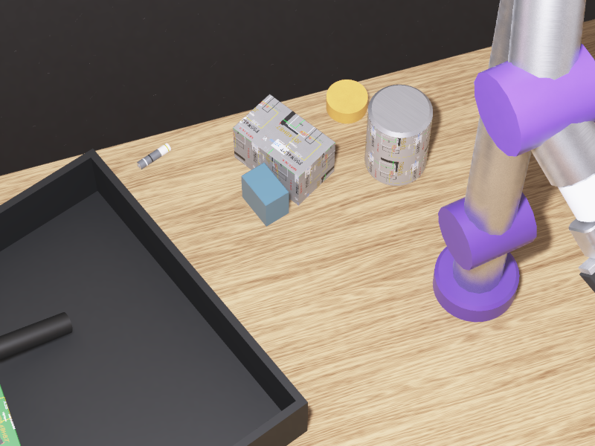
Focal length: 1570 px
Question: Looking at this photo, what's the depth of the box at <285, 147> in cm? Just the number.
Answer: 181

Question: Looking at this photo, what's the depth of the point at <146, 131> in cm? Just the number.
Answer: 243

Question: Looking at this photo, what's the depth of the can at <398, 134> in cm? Just the number.
Answer: 177

Question: Looking at this photo, what's the depth of the block at <265, 194> in cm? Just the number.
Answer: 180

